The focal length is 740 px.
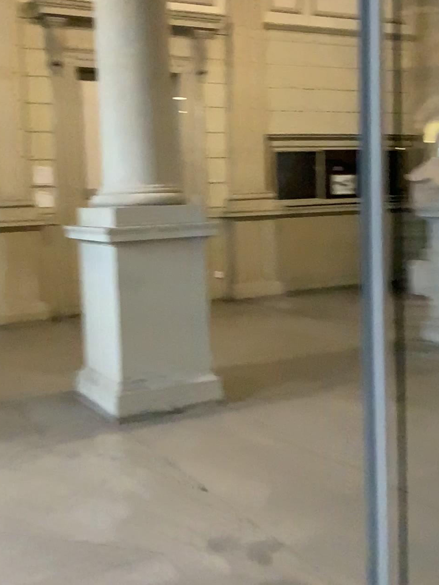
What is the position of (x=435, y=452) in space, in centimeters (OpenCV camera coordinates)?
(122, 90, 429)

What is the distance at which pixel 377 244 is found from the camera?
6.90 feet

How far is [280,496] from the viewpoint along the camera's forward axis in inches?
148

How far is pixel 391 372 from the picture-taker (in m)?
2.19

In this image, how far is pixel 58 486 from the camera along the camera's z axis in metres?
3.93

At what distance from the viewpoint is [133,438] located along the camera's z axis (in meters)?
4.66

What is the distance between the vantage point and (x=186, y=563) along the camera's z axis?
123 inches

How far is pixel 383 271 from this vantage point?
7.01 ft

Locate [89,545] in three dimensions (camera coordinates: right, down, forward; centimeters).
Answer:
(-57, 111, 327)

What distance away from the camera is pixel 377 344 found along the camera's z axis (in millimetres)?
2201

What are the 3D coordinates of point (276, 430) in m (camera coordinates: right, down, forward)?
(0.35, 0.87, 4.71)

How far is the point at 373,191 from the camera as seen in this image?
204 centimetres
